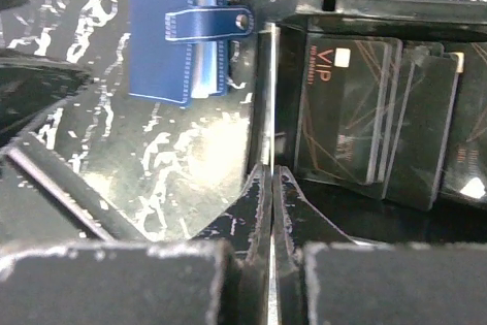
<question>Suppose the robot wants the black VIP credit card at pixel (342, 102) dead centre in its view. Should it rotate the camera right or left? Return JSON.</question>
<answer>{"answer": "right"}</answer>
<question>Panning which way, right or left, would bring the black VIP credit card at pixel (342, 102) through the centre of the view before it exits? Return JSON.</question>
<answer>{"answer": "right"}</answer>
